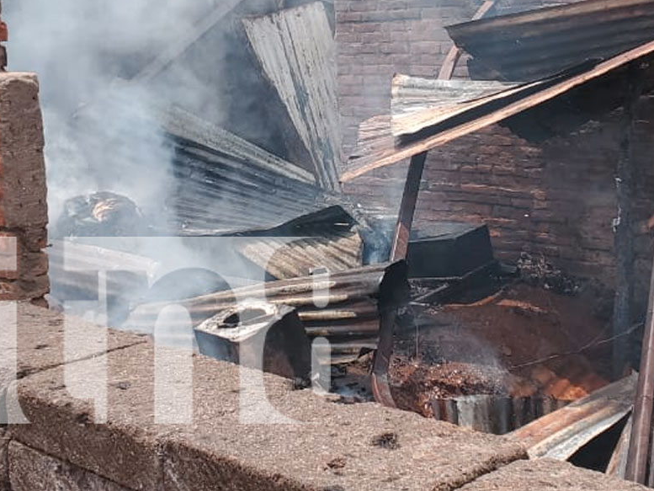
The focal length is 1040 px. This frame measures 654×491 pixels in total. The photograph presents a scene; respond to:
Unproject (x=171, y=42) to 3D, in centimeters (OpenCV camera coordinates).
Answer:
(-145, -190, 969)

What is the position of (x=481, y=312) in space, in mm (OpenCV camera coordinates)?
(1092, 473, 7272)

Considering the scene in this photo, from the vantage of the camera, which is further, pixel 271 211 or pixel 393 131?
pixel 271 211

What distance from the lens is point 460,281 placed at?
7666mm

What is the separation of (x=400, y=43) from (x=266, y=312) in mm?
4091

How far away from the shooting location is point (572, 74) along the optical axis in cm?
560

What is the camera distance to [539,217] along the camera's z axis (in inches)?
326

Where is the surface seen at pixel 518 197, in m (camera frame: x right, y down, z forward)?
(1.56, -0.39, 8.37)

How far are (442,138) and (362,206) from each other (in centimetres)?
338

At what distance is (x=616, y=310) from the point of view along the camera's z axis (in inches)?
258

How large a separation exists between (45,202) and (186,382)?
1421 mm

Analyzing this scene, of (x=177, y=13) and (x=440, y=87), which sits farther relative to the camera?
(x=177, y=13)

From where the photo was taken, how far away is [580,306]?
7.70 metres

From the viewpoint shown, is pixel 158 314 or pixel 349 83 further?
pixel 349 83

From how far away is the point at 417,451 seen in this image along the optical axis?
2489 millimetres

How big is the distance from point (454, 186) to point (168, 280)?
11.2 feet

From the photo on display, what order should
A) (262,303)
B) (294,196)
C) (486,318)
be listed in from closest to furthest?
(262,303)
(486,318)
(294,196)

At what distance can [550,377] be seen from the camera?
256 inches

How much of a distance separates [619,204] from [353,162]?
2045 mm

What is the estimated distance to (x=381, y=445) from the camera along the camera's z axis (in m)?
2.53

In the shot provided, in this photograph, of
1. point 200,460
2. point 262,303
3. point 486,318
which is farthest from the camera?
point 486,318

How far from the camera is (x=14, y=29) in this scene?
8959 millimetres

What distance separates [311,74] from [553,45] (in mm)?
3818
